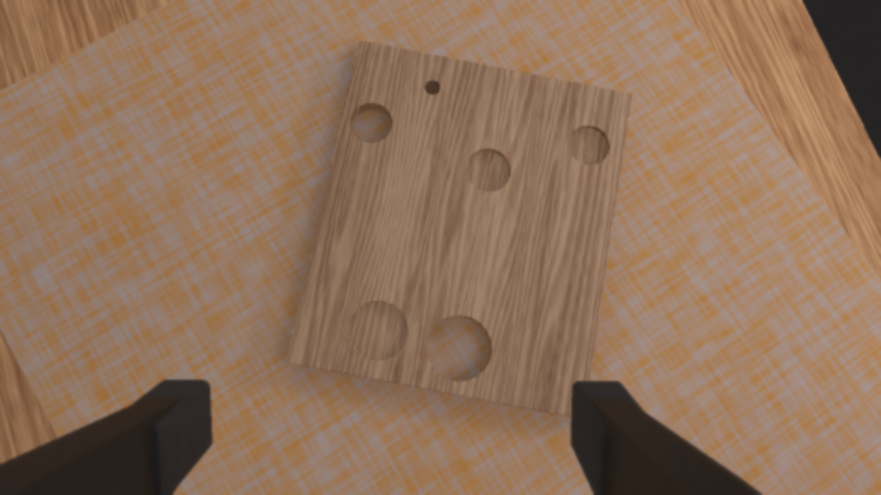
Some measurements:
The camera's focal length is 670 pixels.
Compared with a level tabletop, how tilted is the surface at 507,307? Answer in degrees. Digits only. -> 0
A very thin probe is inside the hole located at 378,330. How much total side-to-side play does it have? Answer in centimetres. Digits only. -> 3.2
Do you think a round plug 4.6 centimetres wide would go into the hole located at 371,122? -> nope
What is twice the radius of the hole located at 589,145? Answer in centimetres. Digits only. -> 2.4
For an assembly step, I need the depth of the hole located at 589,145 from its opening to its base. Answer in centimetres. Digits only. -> 0.4
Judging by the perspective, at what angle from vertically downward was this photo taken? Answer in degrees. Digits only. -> 10
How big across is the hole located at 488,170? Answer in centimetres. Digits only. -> 2.6
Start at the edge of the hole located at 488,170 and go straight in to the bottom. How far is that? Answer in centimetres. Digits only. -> 0.6
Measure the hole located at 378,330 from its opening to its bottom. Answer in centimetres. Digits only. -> 0.4
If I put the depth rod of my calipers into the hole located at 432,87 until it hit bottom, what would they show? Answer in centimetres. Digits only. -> 0.9
